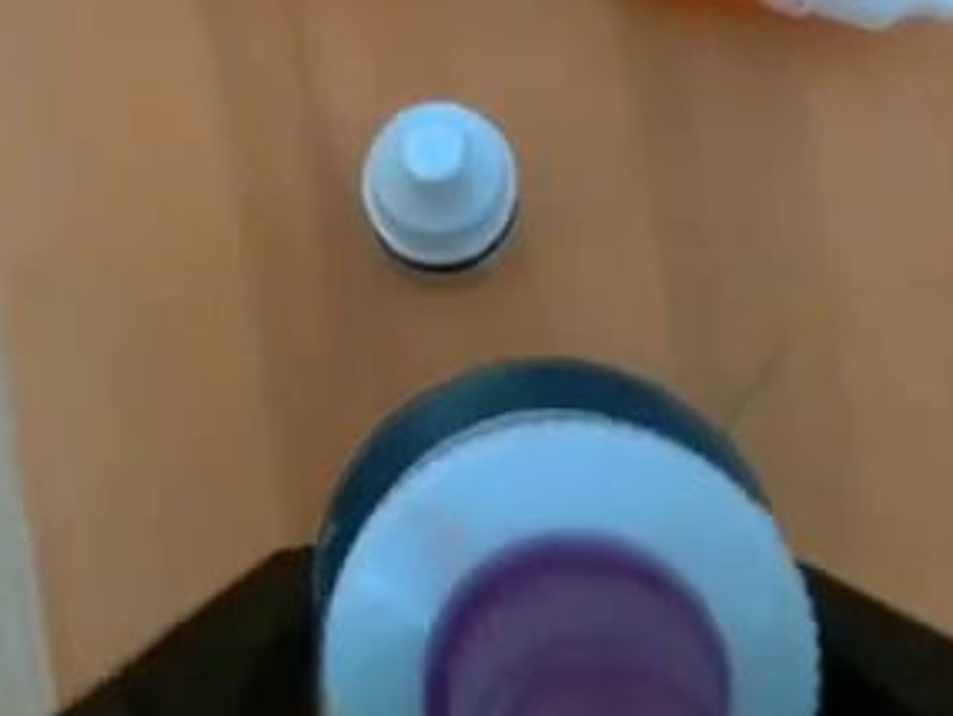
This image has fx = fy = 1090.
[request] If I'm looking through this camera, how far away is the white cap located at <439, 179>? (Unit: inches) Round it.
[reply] 5 inches
